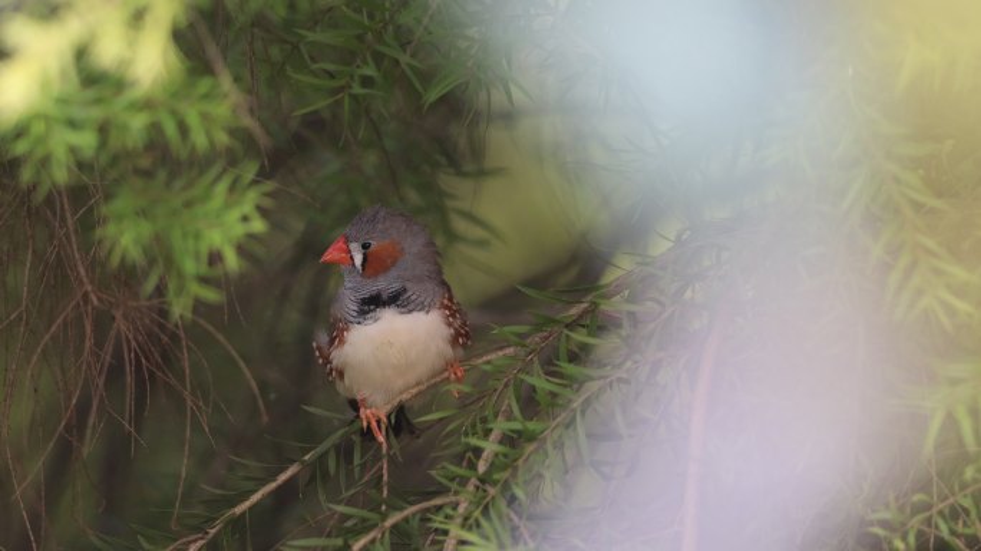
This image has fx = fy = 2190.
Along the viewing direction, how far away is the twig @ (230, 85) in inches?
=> 26.6
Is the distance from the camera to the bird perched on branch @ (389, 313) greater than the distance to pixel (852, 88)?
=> Yes
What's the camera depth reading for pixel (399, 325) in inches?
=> 33.2
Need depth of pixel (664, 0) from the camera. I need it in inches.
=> 28.7
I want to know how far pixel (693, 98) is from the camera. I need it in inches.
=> 28.7
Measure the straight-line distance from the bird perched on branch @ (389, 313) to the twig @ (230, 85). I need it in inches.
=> 7.6
